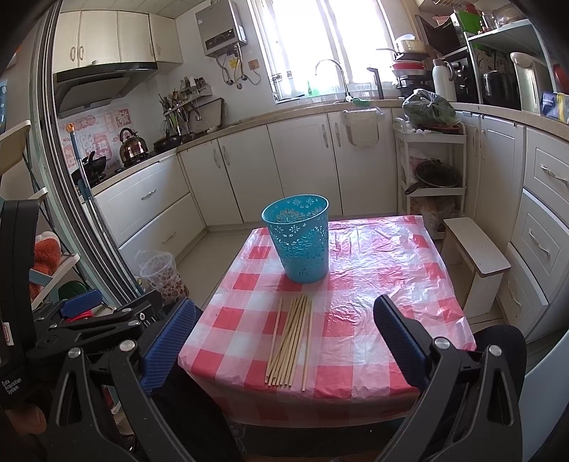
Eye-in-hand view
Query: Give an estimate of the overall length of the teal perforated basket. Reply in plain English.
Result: I'd guess 18.8 cm.
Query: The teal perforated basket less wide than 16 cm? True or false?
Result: true
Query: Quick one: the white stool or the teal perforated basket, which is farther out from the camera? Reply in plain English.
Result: The white stool is farther.
